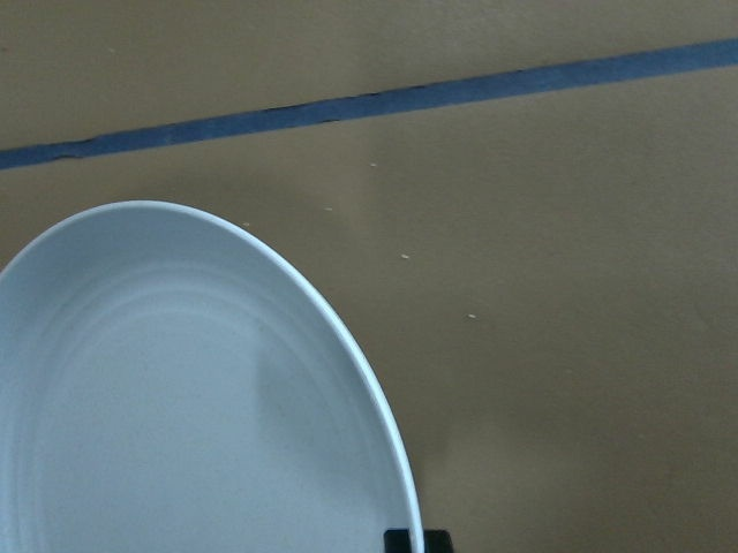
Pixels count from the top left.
the spot at (72,339) depth from viewpoint - 21.9 centimeters
further back: the spot at (337,285) or the spot at (239,531) - the spot at (337,285)
the spot at (260,317) camera distance - 20.4 centimeters
distance camera to the spot at (290,334) - 20.1 centimeters
distance from the spot at (239,531) to the spot at (534,402) - 11.9 centimeters
dist the spot at (72,339) to the spot at (260,317) - 8.3 centimeters
